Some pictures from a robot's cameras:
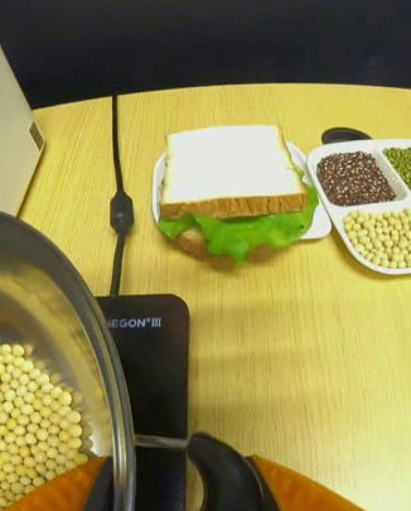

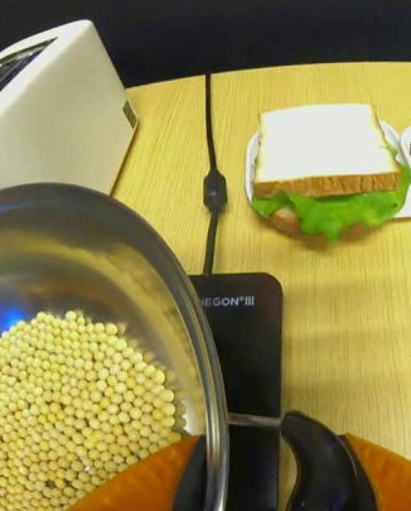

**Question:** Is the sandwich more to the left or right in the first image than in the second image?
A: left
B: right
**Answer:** A

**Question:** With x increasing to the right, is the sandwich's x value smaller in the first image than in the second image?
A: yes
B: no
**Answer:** A

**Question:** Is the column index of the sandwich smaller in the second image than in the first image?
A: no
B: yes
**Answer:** A

